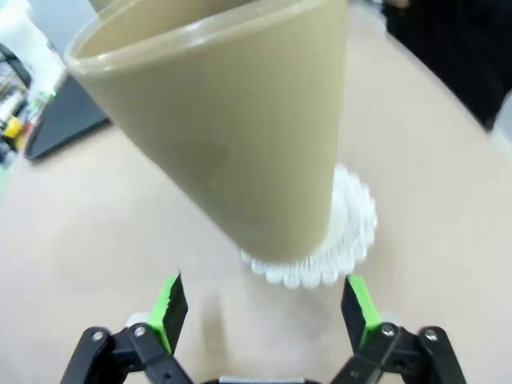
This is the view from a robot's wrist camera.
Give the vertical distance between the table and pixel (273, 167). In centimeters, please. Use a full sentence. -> Relative to the table, the height of pixel (273, 167) is 10.6 cm.
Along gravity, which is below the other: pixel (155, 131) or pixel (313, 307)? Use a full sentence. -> The one that's lower is pixel (313, 307).
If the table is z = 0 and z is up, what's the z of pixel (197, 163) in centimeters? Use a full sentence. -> Measured up from the table, pixel (197, 163) is at 11.6 cm.
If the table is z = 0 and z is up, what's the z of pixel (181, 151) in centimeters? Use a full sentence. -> Relative to the table, the height of pixel (181, 151) is 12.2 cm.
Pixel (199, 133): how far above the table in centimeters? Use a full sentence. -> Relative to the table, the height of pixel (199, 133) is 12.8 cm.
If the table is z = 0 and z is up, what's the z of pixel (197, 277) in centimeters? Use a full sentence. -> Pixel (197, 277) is 0.0 cm above the table.
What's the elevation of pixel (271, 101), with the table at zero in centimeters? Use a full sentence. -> Pixel (271, 101) is 13.0 cm above the table.
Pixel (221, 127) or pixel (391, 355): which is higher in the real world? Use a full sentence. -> Of pixel (221, 127) and pixel (391, 355), pixel (221, 127) is higher.
